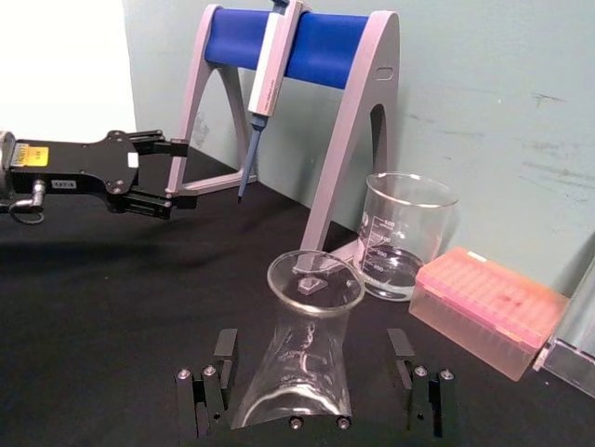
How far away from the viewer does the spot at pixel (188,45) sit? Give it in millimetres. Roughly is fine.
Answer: 727 millimeters.
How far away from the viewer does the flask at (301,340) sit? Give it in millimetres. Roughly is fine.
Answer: 165 millimeters.
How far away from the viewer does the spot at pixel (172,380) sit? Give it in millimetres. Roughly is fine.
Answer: 278 millimeters.
